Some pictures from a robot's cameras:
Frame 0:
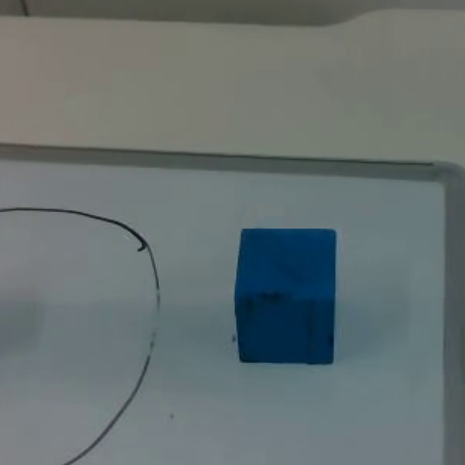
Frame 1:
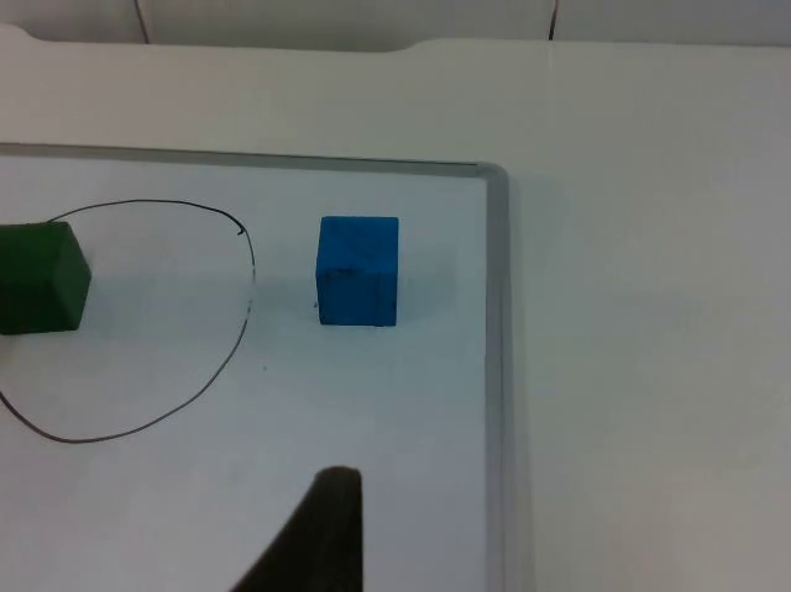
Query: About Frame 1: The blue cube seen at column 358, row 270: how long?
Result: approximately 0.067 metres
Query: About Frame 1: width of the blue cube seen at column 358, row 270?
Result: approximately 0.048 metres
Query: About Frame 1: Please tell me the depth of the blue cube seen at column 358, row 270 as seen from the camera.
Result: approximately 0.438 metres
